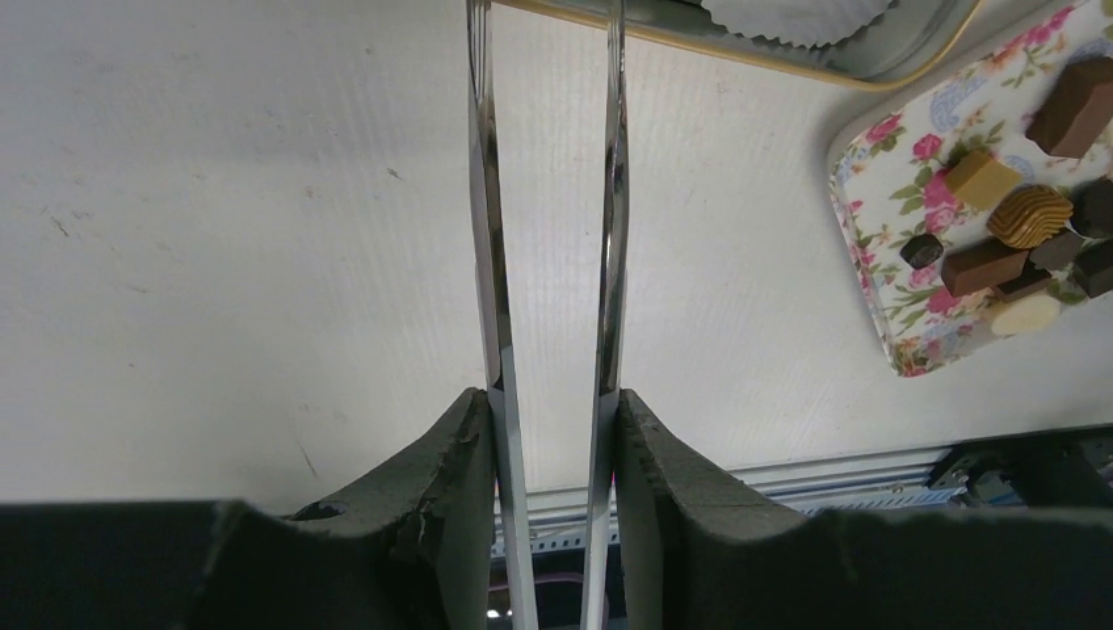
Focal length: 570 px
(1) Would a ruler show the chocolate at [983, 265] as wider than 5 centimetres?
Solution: no
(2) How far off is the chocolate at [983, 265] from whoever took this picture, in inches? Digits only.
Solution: 11.5
